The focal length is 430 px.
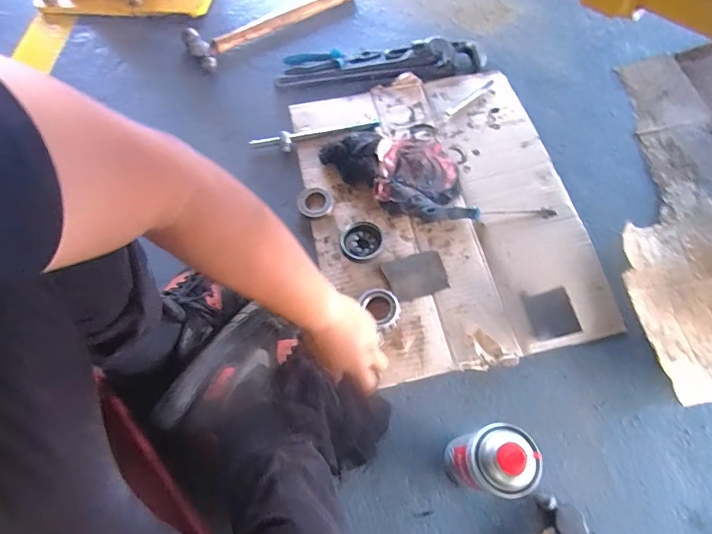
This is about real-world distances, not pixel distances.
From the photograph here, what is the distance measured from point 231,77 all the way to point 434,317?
2.127ft

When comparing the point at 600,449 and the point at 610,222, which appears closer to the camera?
the point at 600,449

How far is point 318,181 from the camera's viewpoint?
0.786 metres

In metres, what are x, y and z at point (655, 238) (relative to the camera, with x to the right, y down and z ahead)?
(0.489, -0.046, 0.700)

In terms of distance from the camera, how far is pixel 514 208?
2.384 ft

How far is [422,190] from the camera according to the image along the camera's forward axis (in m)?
0.759

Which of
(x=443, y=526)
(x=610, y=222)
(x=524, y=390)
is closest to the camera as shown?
(x=443, y=526)

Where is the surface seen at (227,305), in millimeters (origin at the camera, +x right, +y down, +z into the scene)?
(-196, 58, 654)

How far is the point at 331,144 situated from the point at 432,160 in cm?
18.6

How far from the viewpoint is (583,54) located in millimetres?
883

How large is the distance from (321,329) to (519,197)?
0.442 meters

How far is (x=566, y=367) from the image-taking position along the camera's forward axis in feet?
2.089

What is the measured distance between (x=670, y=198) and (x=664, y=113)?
19.6 centimetres

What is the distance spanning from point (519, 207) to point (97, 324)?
2.081 feet

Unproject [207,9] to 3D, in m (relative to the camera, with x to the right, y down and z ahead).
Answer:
(-0.349, -0.606, 1.010)

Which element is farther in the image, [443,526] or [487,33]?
[487,33]

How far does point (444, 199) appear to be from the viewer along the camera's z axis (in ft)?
2.463

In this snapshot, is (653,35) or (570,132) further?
(653,35)

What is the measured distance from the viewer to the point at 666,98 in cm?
83.4

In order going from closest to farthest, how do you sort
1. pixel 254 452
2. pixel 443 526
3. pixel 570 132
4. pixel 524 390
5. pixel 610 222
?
pixel 254 452, pixel 443 526, pixel 524 390, pixel 610 222, pixel 570 132

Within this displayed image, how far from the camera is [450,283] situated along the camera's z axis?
2.259ft

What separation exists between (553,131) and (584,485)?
602mm

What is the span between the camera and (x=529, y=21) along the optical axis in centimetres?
93.3
